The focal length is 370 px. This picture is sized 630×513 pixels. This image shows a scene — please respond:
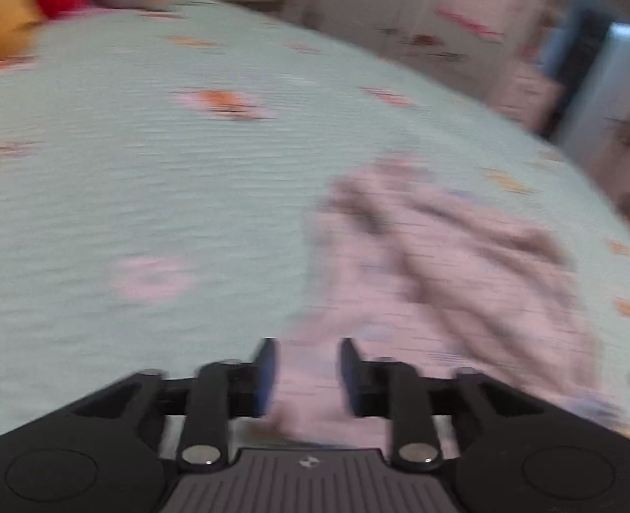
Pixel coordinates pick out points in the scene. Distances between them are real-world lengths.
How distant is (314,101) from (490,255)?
0.390 m

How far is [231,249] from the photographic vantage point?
27.8cm

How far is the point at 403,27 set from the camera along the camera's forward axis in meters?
1.905

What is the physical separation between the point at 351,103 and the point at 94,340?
62.7cm

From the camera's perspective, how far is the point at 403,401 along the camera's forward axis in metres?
0.081

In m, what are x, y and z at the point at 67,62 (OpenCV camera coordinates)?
(-0.391, -0.309, 0.426)

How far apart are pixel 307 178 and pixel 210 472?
0.361 m

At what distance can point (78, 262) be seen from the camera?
0.214 m

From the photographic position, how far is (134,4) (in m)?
0.822

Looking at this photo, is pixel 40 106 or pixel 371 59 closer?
pixel 40 106

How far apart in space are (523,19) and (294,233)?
2443mm

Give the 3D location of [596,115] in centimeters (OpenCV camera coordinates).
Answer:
(235.2, -117.0, 223.8)

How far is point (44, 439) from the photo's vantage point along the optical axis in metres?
0.053

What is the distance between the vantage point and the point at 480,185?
0.601 metres

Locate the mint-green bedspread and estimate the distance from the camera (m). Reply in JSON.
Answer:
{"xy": [116, 198], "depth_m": 0.271}

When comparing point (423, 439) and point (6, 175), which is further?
point (6, 175)

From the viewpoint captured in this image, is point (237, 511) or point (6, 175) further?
point (6, 175)

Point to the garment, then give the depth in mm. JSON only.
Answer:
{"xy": [454, 268], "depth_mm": 360}

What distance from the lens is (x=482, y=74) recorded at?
200.7 centimetres
